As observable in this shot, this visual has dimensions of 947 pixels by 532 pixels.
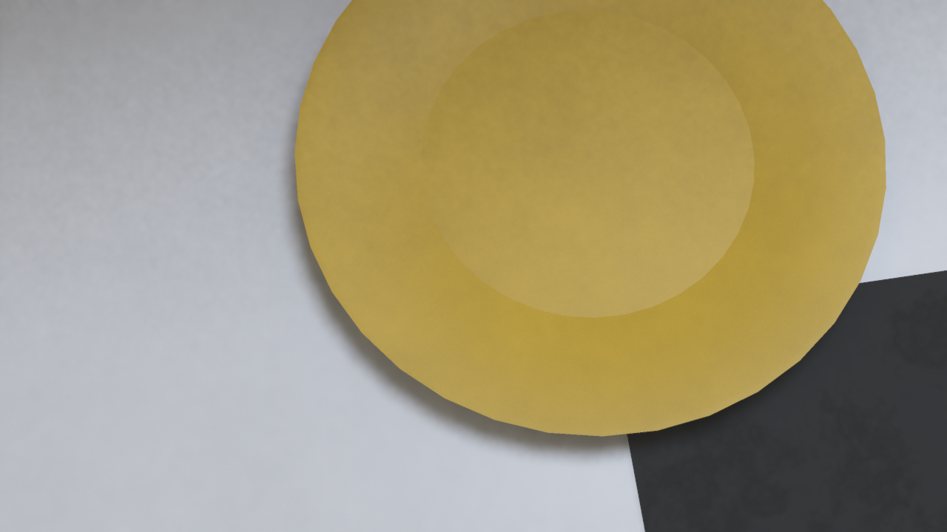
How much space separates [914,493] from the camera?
0.576m

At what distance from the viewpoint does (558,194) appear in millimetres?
616

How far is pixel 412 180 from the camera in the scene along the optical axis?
2.026 feet

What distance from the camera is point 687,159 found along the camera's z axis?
62.0 cm

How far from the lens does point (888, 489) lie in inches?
22.72

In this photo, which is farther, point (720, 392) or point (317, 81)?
point (317, 81)

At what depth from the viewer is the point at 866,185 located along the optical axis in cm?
60.2

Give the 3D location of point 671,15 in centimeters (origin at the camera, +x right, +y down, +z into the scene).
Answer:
(8.9, -11.2, 64.1)

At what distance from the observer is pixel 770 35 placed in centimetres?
63.0

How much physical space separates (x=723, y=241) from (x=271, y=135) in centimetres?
20.3

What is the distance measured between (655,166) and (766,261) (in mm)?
64

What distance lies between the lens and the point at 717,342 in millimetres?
586

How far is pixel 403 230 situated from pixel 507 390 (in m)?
0.084

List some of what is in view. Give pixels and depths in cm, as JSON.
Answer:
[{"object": "plate", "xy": [591, 197], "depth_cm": 61.5}]

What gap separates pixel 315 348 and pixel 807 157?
0.737 ft

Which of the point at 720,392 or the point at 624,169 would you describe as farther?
the point at 624,169

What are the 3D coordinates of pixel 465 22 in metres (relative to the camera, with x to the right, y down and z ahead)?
(-0.003, -0.109, 0.639)
